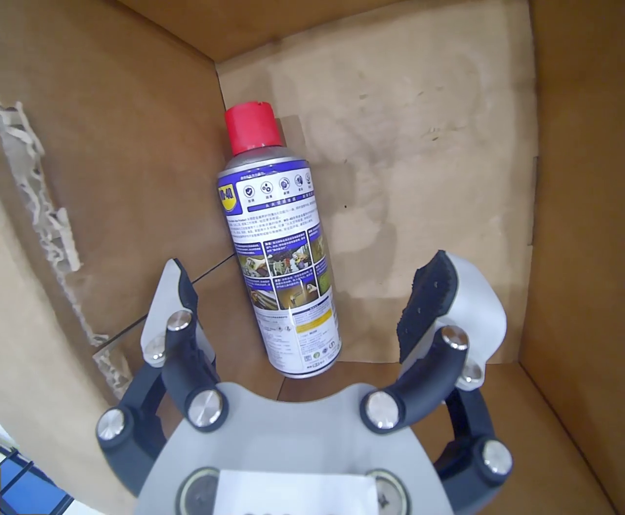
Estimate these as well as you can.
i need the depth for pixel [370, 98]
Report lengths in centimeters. approx. 16.0 cm
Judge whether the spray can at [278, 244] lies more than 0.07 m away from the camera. yes
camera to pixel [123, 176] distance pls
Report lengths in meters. approx. 0.098 m
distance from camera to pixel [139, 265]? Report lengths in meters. approx. 0.102 m
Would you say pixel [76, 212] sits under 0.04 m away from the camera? no
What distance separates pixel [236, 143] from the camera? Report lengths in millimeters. approx. 146 mm
